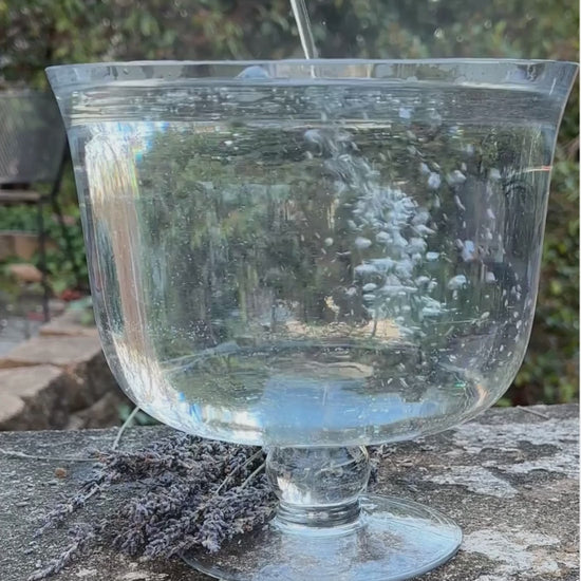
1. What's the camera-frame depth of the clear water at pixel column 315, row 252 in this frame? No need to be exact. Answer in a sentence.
In camera coordinates, the clear water at pixel column 315, row 252 has a depth of 53 cm.
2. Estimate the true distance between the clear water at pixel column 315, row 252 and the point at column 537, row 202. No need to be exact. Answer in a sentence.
Going straight from the clear water at pixel column 315, row 252 to the point at column 537, row 202 covers 10 cm.
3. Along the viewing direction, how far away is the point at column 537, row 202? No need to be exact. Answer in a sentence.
Measured from the camera, the point at column 537, row 202 is 56 cm away.
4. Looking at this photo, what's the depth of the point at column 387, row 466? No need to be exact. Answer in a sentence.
In this image, the depth of the point at column 387, row 466 is roughly 66 cm.
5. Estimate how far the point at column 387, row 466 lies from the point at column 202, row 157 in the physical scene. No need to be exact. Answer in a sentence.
The 3D distance between the point at column 202, row 157 and the point at column 387, row 466 comes to 22 cm.
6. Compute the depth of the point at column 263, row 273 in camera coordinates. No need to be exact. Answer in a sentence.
The range from the camera to the point at column 263, row 273 is 53 cm.
